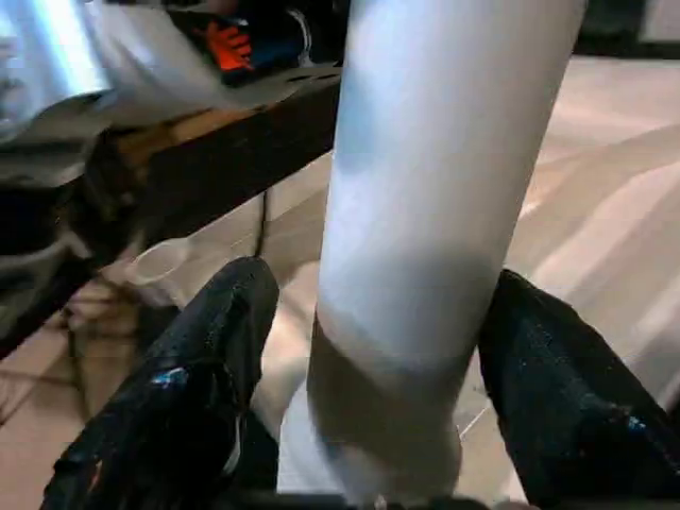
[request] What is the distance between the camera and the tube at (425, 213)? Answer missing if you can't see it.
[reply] approximately 2.8 inches
